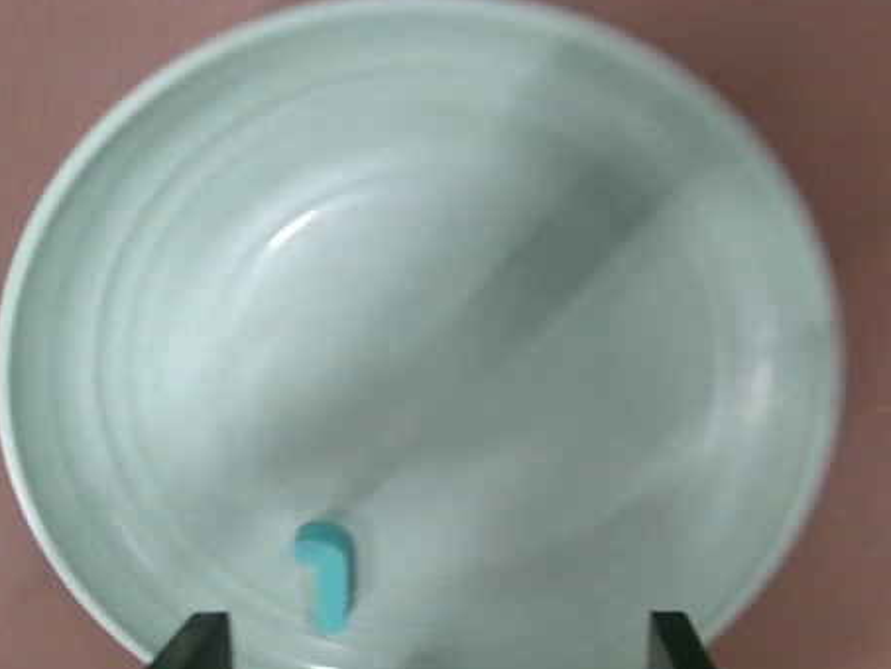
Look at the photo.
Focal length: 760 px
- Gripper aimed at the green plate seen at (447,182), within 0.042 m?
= No.
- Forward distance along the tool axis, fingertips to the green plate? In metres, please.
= 0.025
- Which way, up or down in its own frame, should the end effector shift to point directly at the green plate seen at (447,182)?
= up
